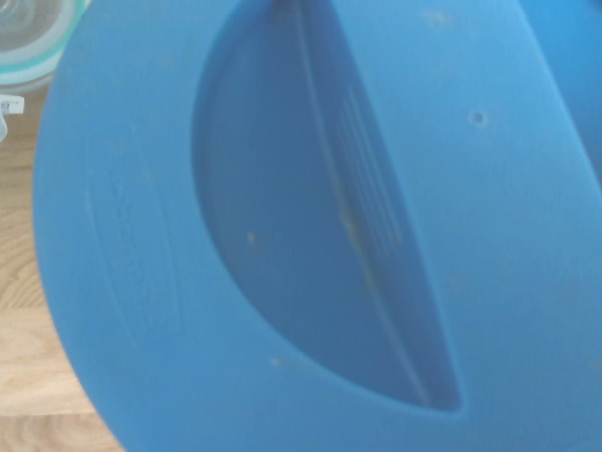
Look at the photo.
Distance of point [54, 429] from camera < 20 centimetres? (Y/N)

N

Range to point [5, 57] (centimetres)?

approx. 30.5 centimetres

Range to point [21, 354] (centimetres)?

approx. 33.3 centimetres

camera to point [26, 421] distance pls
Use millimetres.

approx. 324 millimetres

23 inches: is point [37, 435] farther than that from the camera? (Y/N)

N

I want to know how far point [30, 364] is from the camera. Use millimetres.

approx. 332 millimetres

